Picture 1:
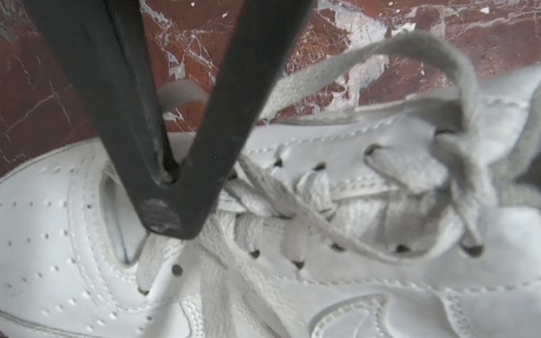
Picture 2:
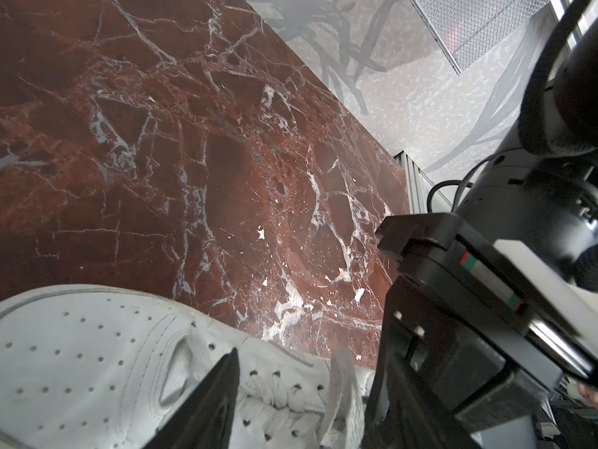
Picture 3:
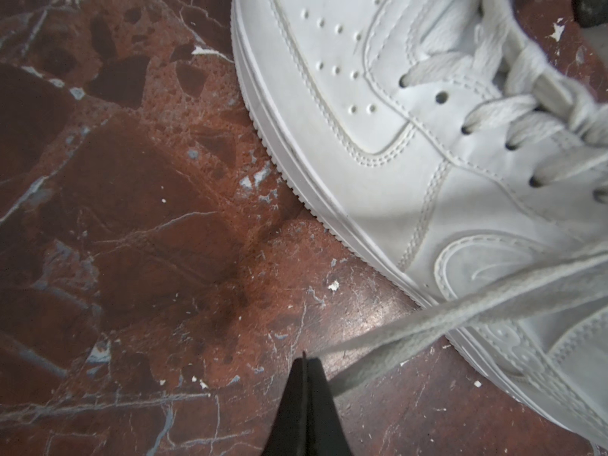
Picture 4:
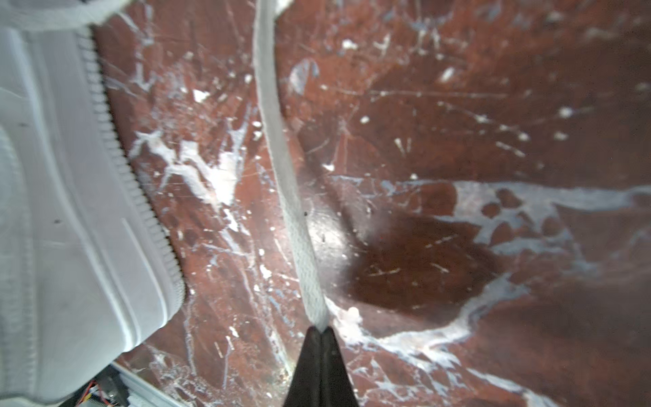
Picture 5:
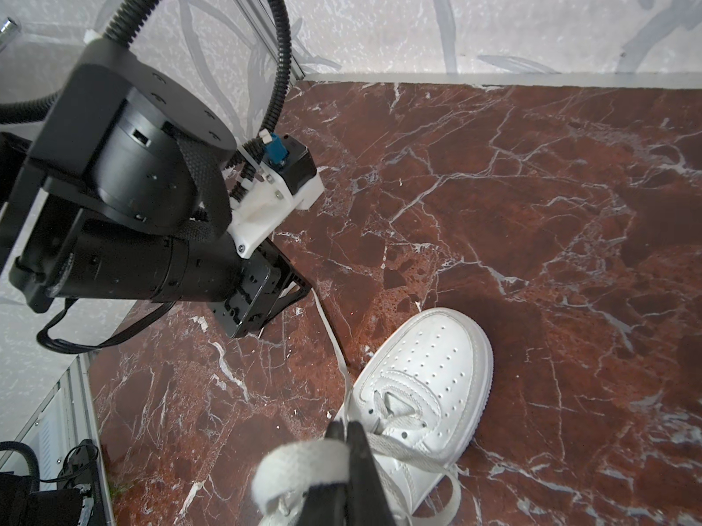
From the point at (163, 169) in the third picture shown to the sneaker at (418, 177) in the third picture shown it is 12 centimeters.
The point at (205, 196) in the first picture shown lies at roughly 8 centimeters from the camera.
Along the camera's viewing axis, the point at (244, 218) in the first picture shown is 10 centimeters out.
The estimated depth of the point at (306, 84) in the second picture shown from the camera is 49 centimeters.
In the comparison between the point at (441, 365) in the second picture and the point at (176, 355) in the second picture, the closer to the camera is the point at (441, 365) in the second picture.
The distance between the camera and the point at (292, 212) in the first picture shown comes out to 9 centimeters.
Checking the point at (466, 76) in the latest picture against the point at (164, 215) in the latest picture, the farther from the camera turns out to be the point at (466, 76) in the latest picture.
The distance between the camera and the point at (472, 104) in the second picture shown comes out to 58 centimeters.
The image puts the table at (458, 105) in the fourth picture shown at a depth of 7 centimeters.
